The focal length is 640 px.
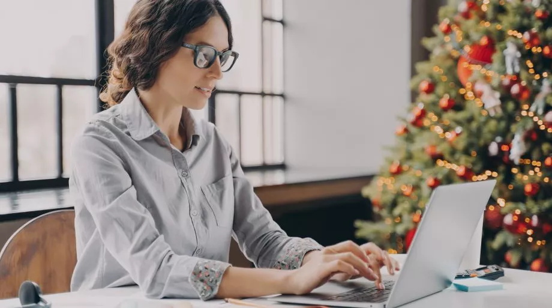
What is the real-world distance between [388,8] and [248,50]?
91cm

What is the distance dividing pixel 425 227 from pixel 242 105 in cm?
311

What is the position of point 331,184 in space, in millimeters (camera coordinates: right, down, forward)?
(312, 168, 3609)

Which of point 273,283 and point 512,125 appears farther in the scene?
point 512,125

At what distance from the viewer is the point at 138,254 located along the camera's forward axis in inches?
46.9

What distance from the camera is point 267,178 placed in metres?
3.57

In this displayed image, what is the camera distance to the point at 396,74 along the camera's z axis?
3906mm

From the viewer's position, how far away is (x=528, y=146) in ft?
9.16

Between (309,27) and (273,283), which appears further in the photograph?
(309,27)

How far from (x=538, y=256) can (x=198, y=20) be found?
212 centimetres

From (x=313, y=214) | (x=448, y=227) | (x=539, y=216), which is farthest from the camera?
(x=313, y=214)

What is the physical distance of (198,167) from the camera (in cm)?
149

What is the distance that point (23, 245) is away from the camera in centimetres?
138

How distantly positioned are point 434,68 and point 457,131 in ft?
1.28

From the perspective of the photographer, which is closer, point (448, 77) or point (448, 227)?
point (448, 227)

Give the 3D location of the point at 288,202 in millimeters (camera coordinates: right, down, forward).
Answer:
(63, 245, 3287)

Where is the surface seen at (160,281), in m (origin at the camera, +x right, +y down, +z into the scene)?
(-0.21, 0.23, 1.16)

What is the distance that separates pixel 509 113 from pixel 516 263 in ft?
2.20

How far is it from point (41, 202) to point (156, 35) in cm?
113

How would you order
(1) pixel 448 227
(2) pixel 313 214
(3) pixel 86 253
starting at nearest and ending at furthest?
(1) pixel 448 227 → (3) pixel 86 253 → (2) pixel 313 214

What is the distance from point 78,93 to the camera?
115 inches

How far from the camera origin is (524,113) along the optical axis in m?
2.86

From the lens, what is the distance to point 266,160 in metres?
4.25
